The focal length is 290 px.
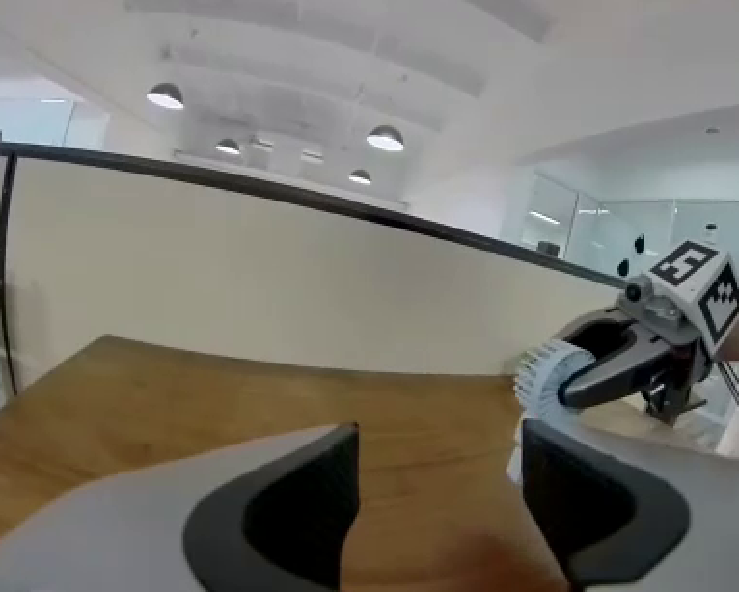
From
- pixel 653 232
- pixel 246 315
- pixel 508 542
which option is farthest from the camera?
pixel 653 232

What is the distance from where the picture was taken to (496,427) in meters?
0.379

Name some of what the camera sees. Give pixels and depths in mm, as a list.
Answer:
- fan (550,373): 182 mm

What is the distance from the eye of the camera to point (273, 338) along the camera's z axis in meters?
0.480

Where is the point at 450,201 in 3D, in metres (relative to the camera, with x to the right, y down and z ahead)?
(1.252, -1.538, 4.411)

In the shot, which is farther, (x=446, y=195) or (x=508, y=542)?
(x=446, y=195)

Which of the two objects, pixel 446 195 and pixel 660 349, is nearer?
pixel 660 349

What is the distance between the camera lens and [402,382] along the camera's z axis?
0.490m

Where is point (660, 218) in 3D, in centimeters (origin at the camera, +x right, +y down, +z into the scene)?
(364.0, -101.7, 244.0)

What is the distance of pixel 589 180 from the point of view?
10.355ft

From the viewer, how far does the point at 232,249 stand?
17.37 inches

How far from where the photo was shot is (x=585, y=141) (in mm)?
1805

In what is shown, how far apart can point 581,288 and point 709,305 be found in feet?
1.609

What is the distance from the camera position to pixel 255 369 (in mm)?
455

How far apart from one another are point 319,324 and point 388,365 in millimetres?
143

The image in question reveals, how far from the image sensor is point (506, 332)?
1.788 feet

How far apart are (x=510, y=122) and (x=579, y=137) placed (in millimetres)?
1252

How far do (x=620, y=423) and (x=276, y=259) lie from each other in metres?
0.666
